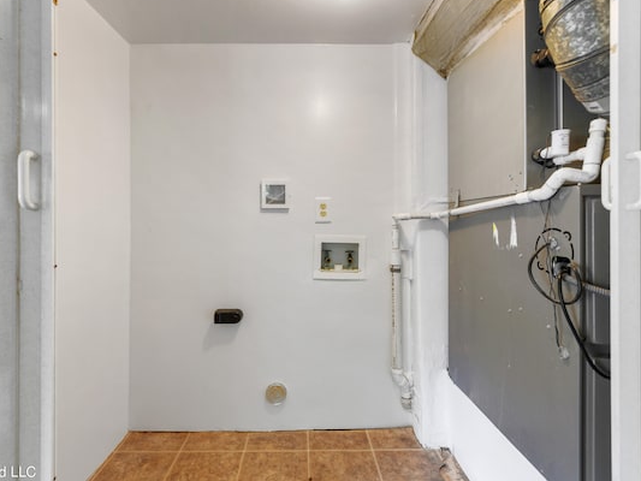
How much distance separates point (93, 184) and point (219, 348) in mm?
1042

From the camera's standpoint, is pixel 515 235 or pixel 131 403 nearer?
pixel 515 235

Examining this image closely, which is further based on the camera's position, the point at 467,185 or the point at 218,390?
the point at 218,390

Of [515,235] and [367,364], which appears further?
[367,364]

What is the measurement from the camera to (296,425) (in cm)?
170

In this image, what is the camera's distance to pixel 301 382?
1714 millimetres

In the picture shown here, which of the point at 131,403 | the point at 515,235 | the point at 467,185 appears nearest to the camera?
the point at 515,235

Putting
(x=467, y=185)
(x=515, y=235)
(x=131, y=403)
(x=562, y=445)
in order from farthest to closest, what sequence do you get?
(x=131, y=403)
(x=467, y=185)
(x=515, y=235)
(x=562, y=445)

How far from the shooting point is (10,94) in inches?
19.8

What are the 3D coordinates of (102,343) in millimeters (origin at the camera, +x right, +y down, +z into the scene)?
(-1063, 501, 1463)

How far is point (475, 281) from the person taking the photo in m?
1.32

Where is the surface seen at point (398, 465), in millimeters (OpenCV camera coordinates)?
(370, 1075, 1462)

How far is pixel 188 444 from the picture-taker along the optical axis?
1590 millimetres

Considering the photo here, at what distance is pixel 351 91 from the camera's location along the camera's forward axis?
1.71m

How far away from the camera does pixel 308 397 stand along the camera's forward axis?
1.71m

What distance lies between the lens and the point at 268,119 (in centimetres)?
170

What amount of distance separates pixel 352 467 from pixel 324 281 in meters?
0.89

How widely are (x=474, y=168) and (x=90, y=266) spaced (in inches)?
70.4

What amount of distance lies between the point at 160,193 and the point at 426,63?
1.61 metres

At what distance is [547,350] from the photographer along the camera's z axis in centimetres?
92

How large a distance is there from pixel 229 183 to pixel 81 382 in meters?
1.16

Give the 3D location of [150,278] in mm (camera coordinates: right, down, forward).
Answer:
(-956, 213, 1690)

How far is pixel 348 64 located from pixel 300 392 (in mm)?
1866
